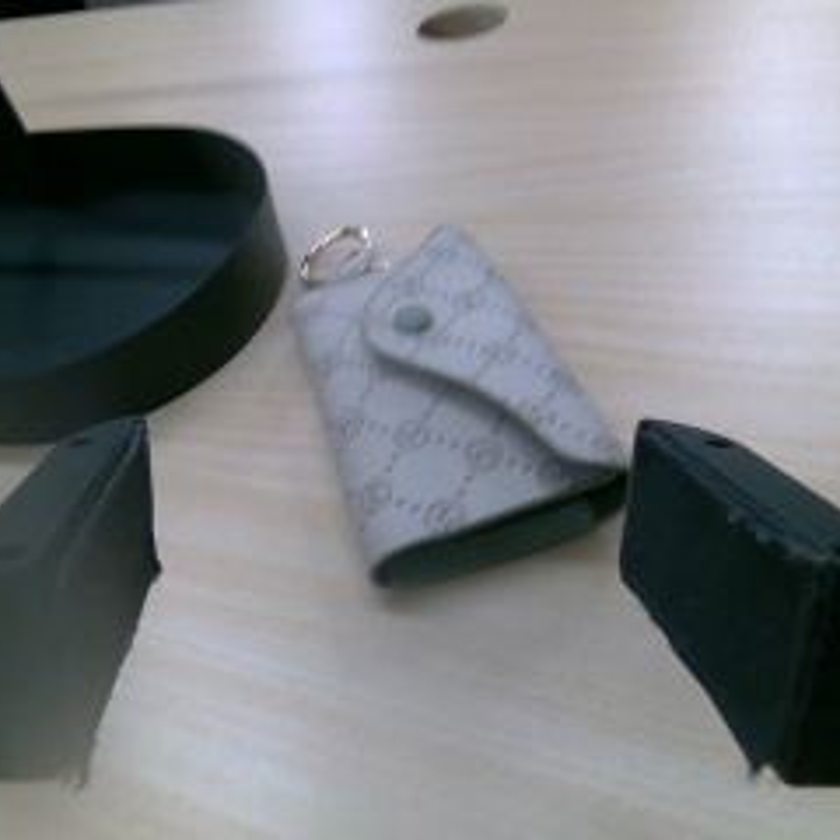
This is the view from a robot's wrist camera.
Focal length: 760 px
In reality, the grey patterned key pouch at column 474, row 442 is 6.0 cm wide.
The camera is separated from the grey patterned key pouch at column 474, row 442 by 18.0 cm.
